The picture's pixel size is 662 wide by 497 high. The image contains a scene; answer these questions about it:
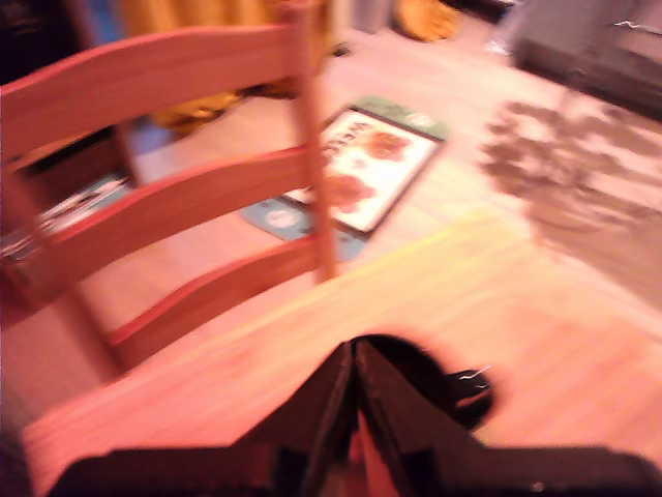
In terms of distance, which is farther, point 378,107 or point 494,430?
point 378,107

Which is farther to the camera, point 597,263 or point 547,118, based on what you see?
point 547,118

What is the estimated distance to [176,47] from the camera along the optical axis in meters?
0.410

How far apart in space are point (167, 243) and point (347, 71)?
48.04 inches

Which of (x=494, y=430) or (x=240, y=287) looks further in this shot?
(x=240, y=287)

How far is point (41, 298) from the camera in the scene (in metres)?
1.265

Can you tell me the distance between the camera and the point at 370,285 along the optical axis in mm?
425

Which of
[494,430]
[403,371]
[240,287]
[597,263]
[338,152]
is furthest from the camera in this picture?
[338,152]

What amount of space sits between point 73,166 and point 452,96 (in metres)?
1.545

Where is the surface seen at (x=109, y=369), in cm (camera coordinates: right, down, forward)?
(-25.2, 13.1, 52.7)

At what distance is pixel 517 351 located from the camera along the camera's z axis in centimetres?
38.5

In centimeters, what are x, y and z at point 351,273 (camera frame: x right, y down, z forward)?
(1.6, 2.0, 43.3)

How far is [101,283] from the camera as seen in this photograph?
130.7cm

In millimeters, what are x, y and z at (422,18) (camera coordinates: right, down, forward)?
(454, -1204, 2410)

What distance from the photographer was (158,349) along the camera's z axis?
0.552 m

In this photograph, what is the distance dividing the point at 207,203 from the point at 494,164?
1.504 meters

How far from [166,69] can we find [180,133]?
144.8 cm

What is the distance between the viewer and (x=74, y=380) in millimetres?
1117

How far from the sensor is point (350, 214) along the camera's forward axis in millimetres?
1517

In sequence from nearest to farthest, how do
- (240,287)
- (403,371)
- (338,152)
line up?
(403,371) → (240,287) → (338,152)

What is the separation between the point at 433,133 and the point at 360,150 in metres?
0.330

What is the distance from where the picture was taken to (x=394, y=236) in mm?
1480

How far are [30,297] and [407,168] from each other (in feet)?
4.053
